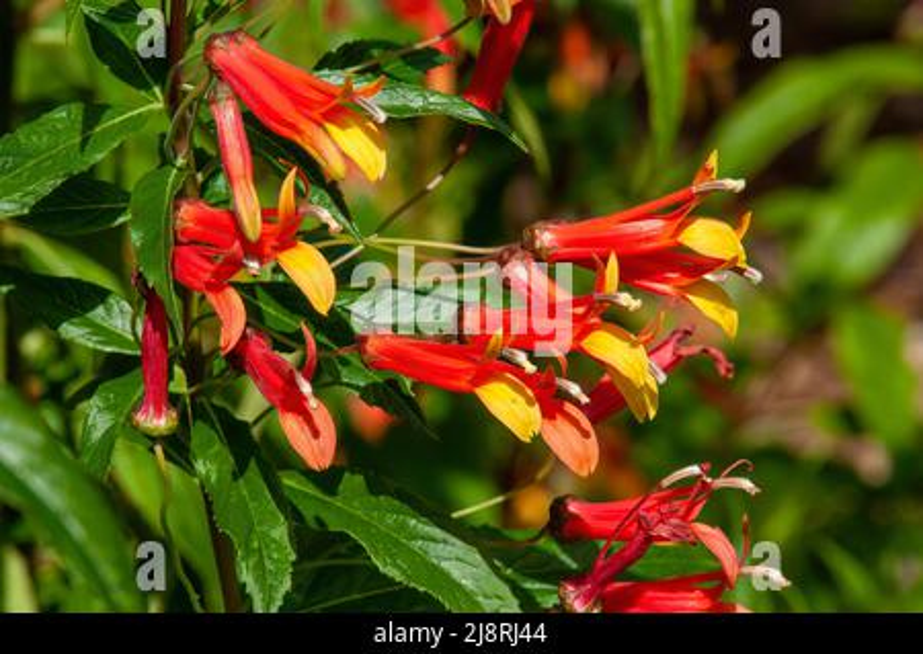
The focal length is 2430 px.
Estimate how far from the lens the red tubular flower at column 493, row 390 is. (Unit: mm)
Somewhere near 419 mm.
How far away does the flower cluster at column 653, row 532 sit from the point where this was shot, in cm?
Estimated at 43 cm.
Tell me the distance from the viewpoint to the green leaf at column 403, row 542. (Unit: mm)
The depth is 427 mm.
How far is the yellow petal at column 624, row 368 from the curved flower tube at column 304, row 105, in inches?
They're about 3 in apart.
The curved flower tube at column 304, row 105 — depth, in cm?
It's about 41 cm away.
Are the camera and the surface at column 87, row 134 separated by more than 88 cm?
No
